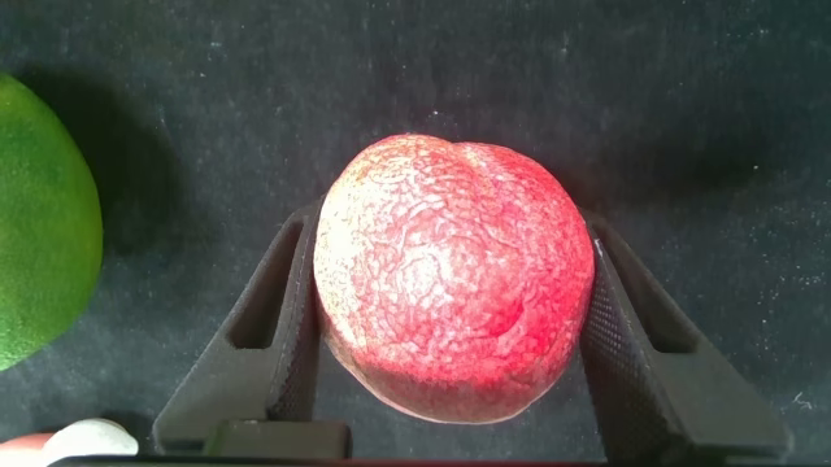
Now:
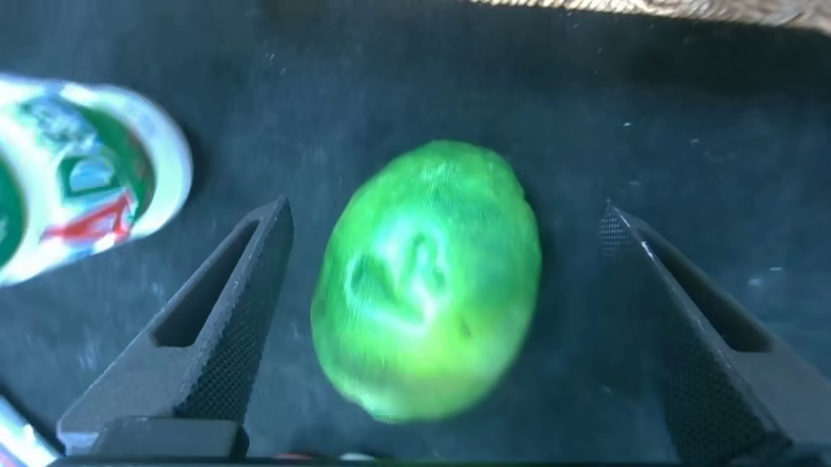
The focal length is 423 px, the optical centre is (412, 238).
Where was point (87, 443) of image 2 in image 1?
on the gripper
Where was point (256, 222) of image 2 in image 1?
on the gripper
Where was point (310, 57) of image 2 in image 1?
out of view
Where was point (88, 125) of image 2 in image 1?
out of view
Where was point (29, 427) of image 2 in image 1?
out of view
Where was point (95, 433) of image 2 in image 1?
on the gripper
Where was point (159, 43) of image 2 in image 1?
out of view
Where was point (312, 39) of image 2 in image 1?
out of view
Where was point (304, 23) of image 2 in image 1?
out of view
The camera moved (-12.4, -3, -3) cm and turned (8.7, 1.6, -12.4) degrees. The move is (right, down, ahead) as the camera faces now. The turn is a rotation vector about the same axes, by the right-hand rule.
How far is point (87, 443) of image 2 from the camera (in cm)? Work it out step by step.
Same point in image 1: it moves with the camera, so can't triangulate
Estimated depth ≈ 6.7 cm
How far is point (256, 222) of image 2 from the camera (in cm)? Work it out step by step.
Same point in image 1: it moves with the camera, so can't triangulate
Estimated depth ≈ 11.7 cm
